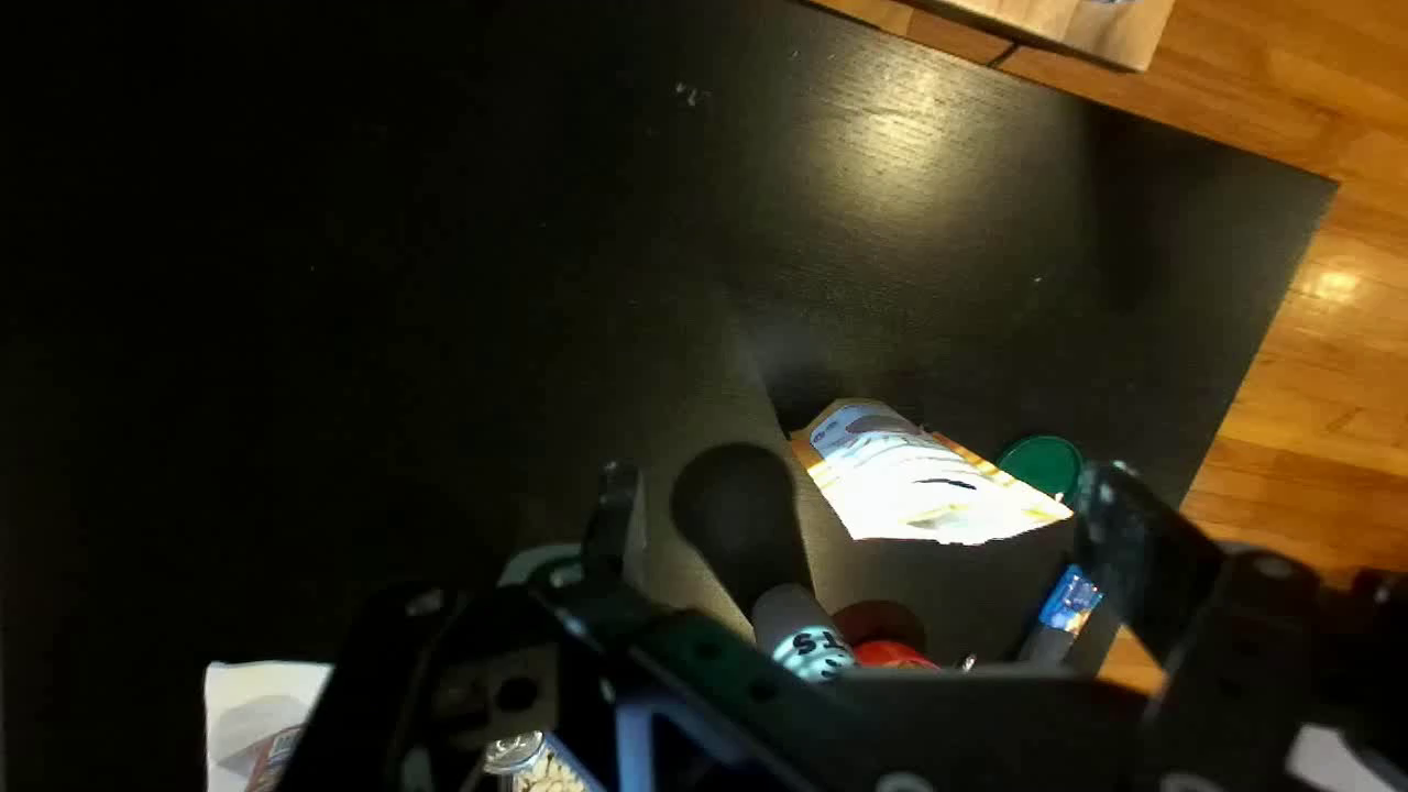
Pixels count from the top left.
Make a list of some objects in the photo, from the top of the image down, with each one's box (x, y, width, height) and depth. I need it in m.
- white snack pouch: [793, 399, 279, 145]; 0.544 m
- green lid: [998, 436, 86, 67]; 0.707 m
- white snack pouch: [205, 661, 126, 131]; 0.649 m

